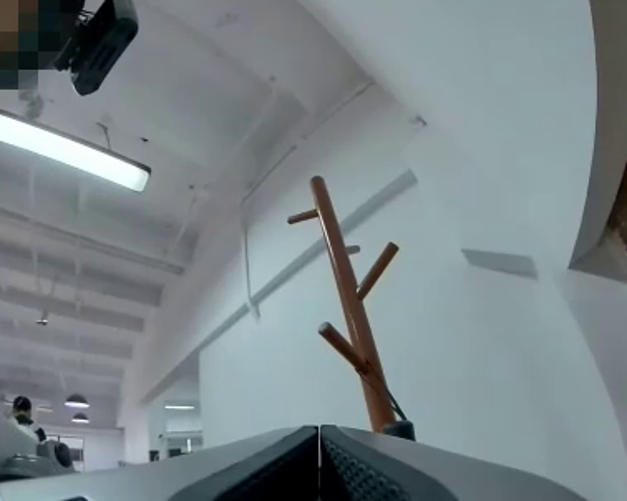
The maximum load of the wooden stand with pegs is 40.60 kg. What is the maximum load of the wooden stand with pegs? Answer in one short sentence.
The maximum load of the wooden stand is 40.60 kg.
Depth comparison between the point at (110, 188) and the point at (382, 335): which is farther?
the point at (110, 188)
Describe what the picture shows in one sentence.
Looking upward in a white-walled indoor space, the picture shows a brown wooden stand with pegs in front of a wall, with a bright tube light overhead and dark gripper parts at the bottom edge.
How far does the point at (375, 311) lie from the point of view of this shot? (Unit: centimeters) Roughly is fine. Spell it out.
ninety-seven centimetres
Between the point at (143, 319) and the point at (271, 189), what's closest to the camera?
the point at (271, 189)
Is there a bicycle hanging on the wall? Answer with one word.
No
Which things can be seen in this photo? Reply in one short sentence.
A wooden coat stand, white walls, a beamed ceiling, ceiling lights and a person in the background are in view.
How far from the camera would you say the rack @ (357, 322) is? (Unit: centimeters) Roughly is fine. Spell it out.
thirty-three centimetres
